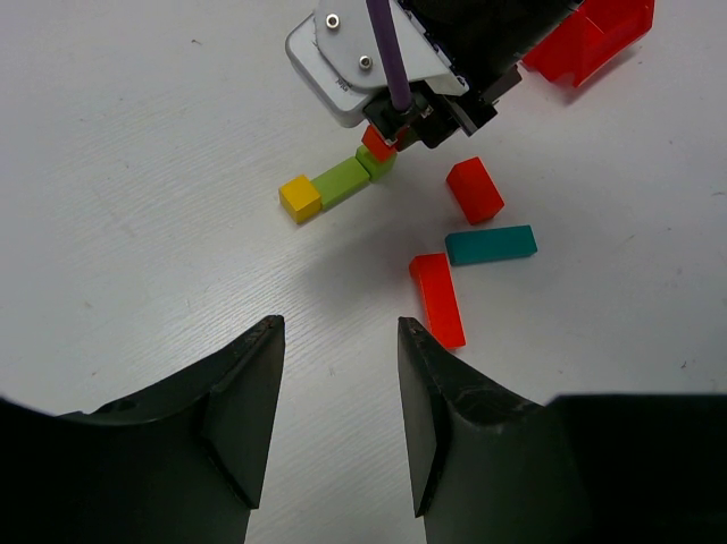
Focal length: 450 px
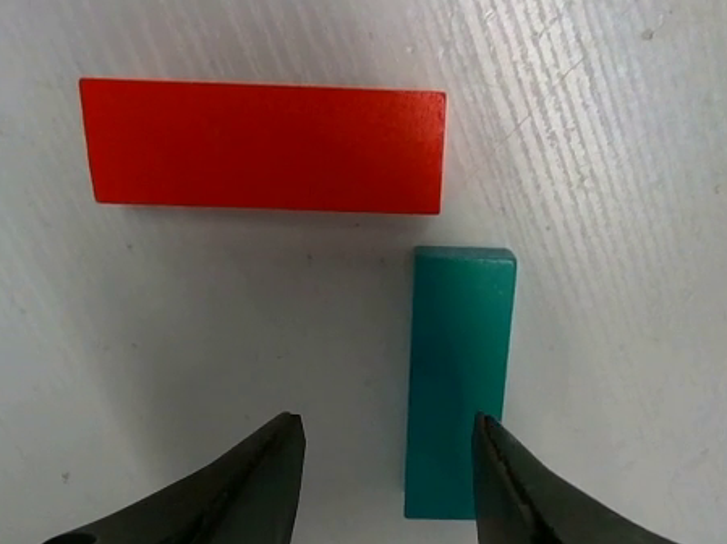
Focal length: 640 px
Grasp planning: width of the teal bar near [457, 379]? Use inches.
Looks like 1.0 inches.
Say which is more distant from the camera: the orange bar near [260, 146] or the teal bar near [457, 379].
The teal bar is further away.
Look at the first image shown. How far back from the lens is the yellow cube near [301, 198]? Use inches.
It's about 14.0 inches away.
